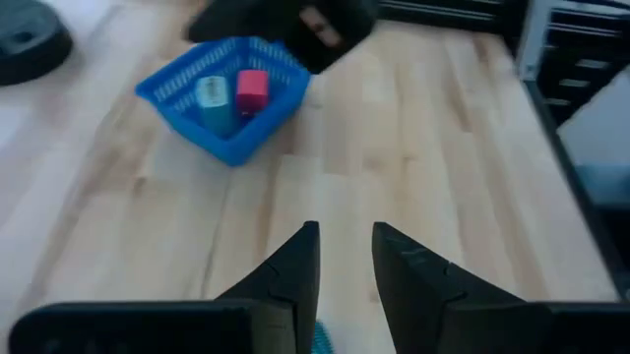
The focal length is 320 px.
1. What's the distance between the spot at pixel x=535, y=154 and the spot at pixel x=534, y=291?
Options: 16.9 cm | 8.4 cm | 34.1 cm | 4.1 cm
16.9 cm
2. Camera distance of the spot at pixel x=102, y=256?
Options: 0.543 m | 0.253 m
0.253 m
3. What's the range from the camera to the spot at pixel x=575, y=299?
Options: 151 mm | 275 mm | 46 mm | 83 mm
275 mm
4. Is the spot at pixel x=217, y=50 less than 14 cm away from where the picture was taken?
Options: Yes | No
No
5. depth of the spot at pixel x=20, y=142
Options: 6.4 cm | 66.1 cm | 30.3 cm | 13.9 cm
30.3 cm
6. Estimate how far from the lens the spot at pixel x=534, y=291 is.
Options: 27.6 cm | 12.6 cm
27.6 cm
